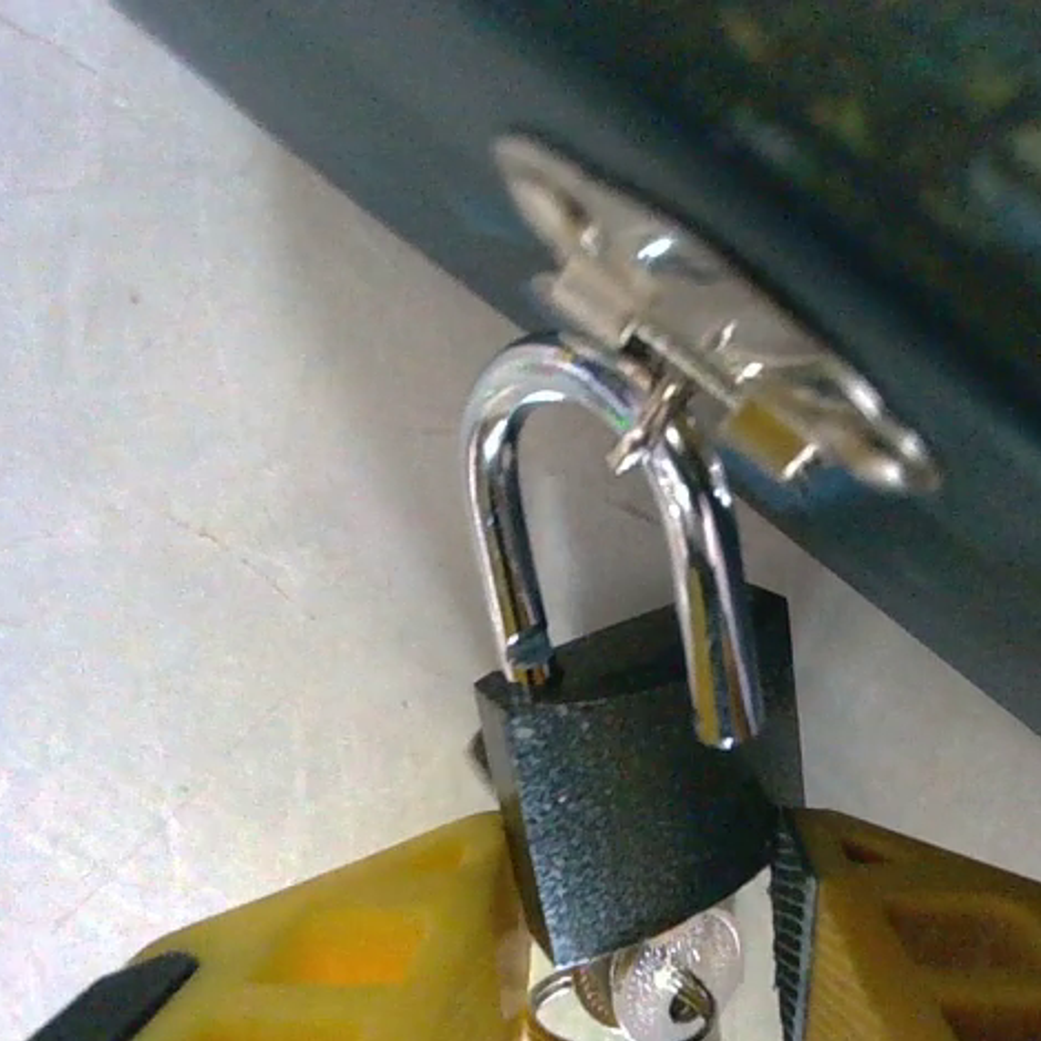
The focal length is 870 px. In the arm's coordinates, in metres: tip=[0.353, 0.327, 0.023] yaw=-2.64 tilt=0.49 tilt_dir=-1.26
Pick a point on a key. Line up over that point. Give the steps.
Key: at (674, 980)
Going straight down, the gripper lands at: (654, 862)
Gap right in the image ≈ 0.001 m
Gap up in the image ≈ -0.010 m
Image right, in the arm's axes = (cos(yaw), sin(yaw)) = (cos(-2.64), sin(-2.64)) = (-0.877, -0.481)
Image up, in the arm's axes = (-sin(yaw), cos(yaw)) = (0.481, -0.877)
Move = gap right × image right + gap up × image up = 0.001 × (-0.877, -0.481) + (-0.010) × (0.481, -0.877) = (-0.006, 0.008) m
Goal = tip + move = (0.353, 0.327) + (-0.006, 0.008) = (0.347, 0.335) m
Distance to move = √((-0.006)² + 0.008²) = 0.010 m
Lined up already (within 0.02 m)? 0.010 < 0.02, so yes
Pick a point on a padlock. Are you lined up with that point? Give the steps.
Padlock: at (619, 787)
Going straight down, the gripper lands at: (654, 862)
Gap right in the image ≈ -0.004 m
Gap up in the image ≈ 0.013 m
Image right, in the arm's axes = (cos(yaw), sin(yaw)) = (cos(-2.64), sin(-2.64)) = (-0.877, -0.481)
Image up, in the arm's axes = (-sin(yaw), cos(yaw)) = (0.481, -0.877)
Move = gap right × image right + gap up × image up = -0.004 × (-0.877, -0.481) + 0.013 × (0.481, -0.877) = (0.010, -0.009) m
Goal = tip + move = (0.353, 0.327) + (0.010, -0.009) = (0.363, 0.318) m
Distance to move = √(0.010² + (-0.009)²) = 0.013 m
Lined up (within 0.02 m)? 0.013 < 0.02, so yes
